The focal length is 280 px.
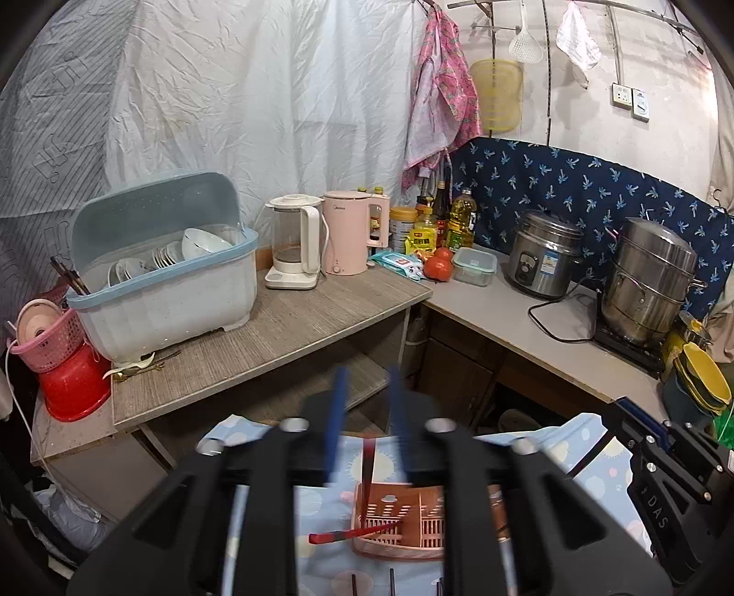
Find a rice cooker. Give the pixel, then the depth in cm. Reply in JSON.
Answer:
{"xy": [542, 256], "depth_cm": 75.1}

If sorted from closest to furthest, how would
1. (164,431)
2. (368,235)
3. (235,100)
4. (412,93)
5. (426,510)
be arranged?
1. (426,510)
2. (164,431)
3. (235,100)
4. (368,235)
5. (412,93)

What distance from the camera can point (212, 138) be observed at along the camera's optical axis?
545mm

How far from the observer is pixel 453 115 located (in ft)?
3.10

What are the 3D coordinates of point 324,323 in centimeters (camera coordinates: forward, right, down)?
(60.2, -9.2, 5.6)

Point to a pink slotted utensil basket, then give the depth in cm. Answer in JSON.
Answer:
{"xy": [404, 523], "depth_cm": 26.3}

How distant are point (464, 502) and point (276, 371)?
3.105 feet

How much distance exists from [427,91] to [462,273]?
2.581 ft

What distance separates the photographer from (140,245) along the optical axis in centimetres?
51.0

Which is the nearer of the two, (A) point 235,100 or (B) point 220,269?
(B) point 220,269

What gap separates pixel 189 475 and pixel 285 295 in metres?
0.67

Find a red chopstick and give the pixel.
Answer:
(368, 467)

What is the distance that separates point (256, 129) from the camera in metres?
0.61

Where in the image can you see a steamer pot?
(651, 284)

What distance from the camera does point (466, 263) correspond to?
86.9 centimetres

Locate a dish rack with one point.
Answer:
(165, 266)

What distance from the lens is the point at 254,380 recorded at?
85.6cm

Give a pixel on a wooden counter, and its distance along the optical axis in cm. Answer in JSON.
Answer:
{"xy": [275, 330], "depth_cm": 56.3}

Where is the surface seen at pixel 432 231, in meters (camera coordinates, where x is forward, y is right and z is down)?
(0.942, 0.225, -0.229)

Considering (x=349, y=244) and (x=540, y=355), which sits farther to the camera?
(x=349, y=244)

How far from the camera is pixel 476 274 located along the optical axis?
0.85 metres

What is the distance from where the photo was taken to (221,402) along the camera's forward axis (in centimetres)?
74.9

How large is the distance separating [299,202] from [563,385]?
0.83 m
